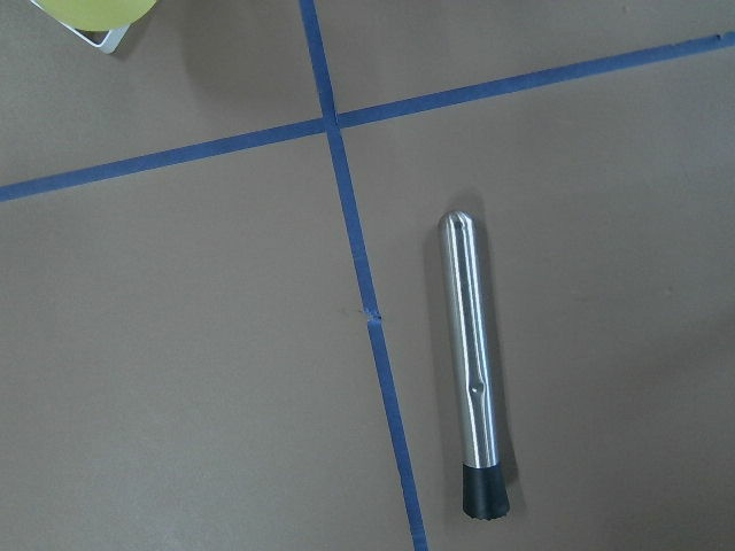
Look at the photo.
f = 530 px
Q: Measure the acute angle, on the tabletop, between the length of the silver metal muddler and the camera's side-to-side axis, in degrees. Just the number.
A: 85
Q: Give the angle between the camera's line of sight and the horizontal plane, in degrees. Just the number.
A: 84
